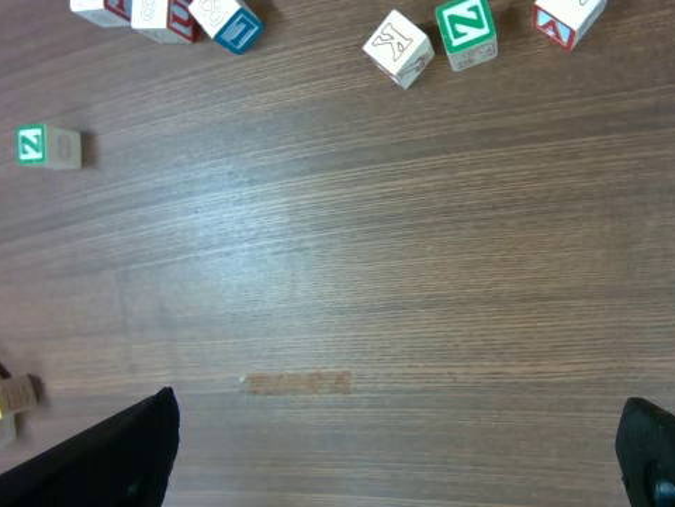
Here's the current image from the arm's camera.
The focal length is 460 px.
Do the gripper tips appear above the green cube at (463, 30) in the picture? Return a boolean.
False.
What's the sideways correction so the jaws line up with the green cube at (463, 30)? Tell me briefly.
For the green cube at (463, 30): 3.7 cm right.
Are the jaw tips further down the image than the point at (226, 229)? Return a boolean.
True.
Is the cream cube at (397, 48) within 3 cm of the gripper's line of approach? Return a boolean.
False
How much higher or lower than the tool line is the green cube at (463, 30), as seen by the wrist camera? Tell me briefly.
7.9 cm up in the tool frame.
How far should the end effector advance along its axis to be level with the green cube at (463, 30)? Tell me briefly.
Approximately 22.2 cm.
